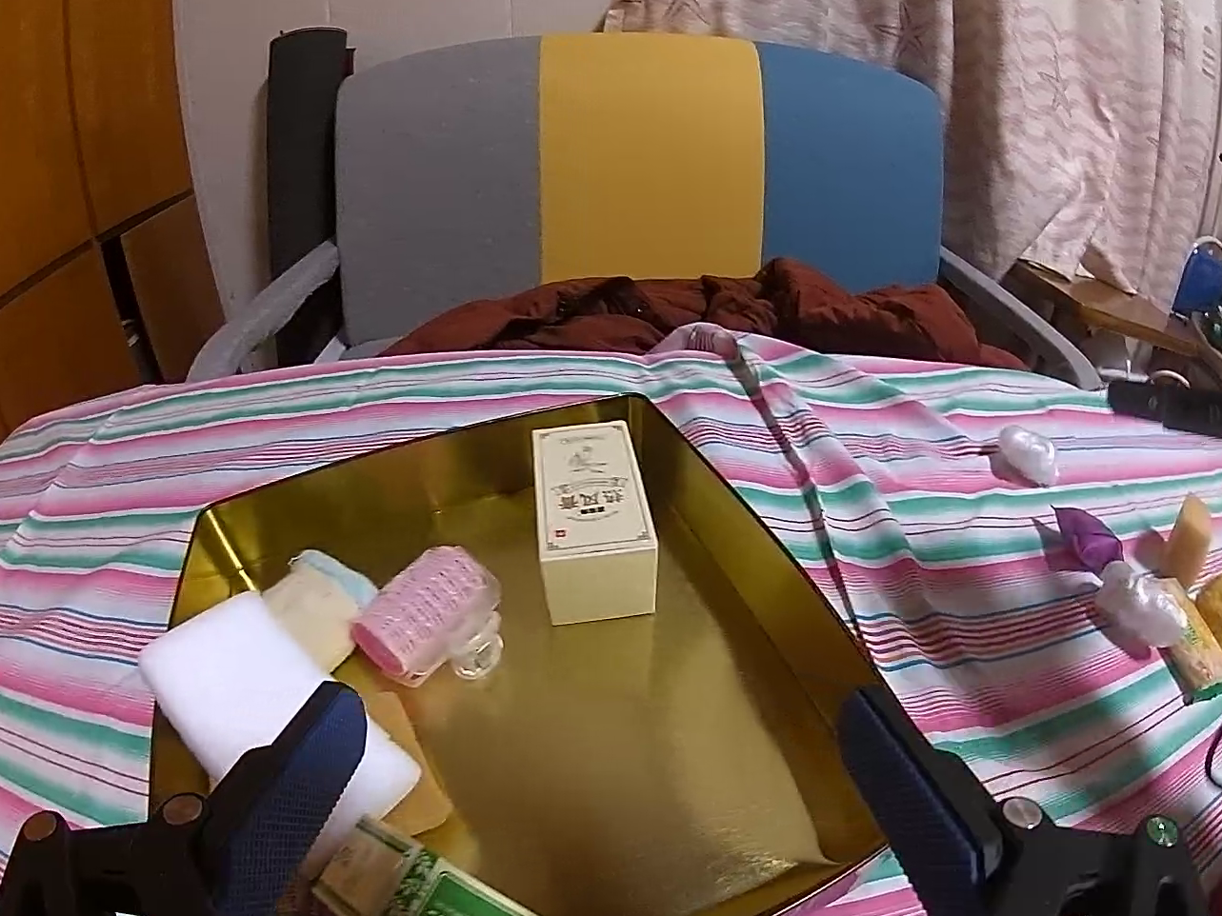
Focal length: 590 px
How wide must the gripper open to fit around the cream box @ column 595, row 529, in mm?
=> 51 mm
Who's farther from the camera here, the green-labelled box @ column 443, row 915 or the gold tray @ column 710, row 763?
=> the gold tray
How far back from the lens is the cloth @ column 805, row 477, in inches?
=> 14 in
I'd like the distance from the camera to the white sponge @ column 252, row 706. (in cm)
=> 16 cm
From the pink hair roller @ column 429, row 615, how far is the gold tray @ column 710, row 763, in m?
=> 0.14 m
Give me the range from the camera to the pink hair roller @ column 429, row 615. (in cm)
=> 25 cm
